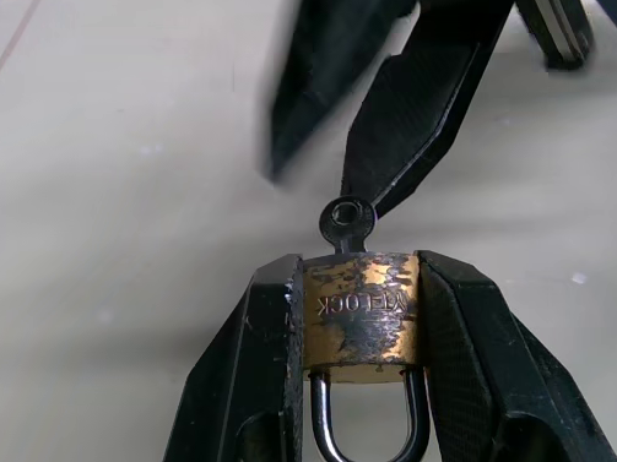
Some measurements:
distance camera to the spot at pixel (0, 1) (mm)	342
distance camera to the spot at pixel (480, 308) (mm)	71
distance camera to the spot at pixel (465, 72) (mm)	111
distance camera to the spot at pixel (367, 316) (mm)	86
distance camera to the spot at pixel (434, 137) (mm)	110
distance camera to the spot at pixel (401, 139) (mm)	111
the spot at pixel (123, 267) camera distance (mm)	197
